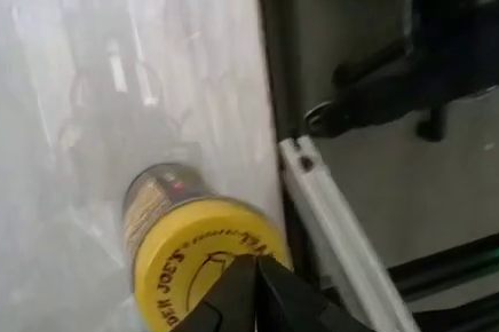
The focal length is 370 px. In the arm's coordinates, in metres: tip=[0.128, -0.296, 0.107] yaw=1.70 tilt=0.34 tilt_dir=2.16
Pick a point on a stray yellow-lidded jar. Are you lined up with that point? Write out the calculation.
Stray yellow-lidded jar: pixel (197, 258)
Spot straight below the gripper: (176, 200)
Gap right in the image ≈ -0.014 m, after correcting for the viewing angle (in raw pixels, the point is right of the landing spot)
Gap up in the image ≈ 0.001 m
Image right, in the arm's axes = (cos(yaw), sin(yaw)) = (cos(1.70), sin(1.70)) = (-0.129, 0.992)
Image up, in the arm's axes = (-sin(yaw), cos(yaw)) = (-0.992, -0.129)
Move = gap right · image right + gap up · image up = -0.014 · (-0.129, 0.992) + 0.001 · (-0.992, -0.129) = (0.001, -0.014) m
Goal = tip + move = (0.128, -0.296) + (0.001, -0.014) = (0.129, -0.310) m
Length of the move = √(0.001² + (-0.014)²) = 0.014 m
Lined up (within 0.02 m)? 0.014 < 0.02, so yes
